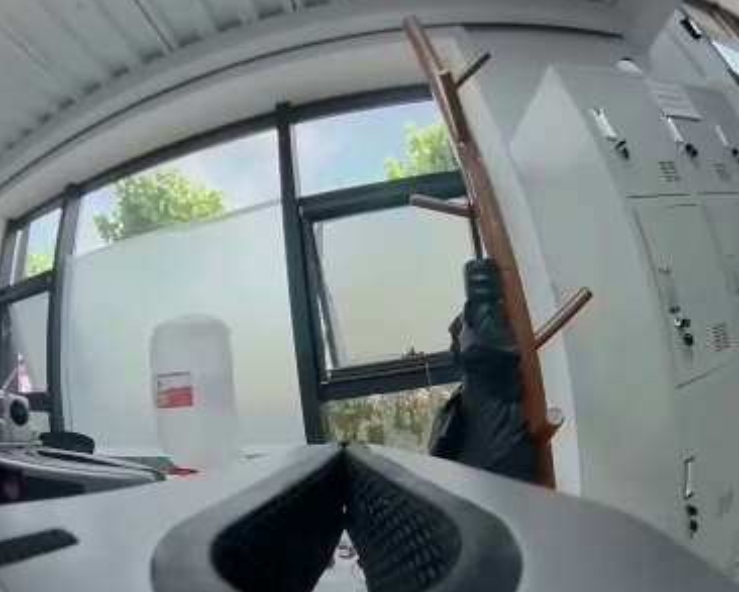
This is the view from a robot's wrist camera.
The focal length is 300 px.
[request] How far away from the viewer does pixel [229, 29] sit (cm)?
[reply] 119.3
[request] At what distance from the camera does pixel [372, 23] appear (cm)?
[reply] 120.5
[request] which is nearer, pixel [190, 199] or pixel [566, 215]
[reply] pixel [566, 215]
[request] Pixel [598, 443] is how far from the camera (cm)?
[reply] 76.0
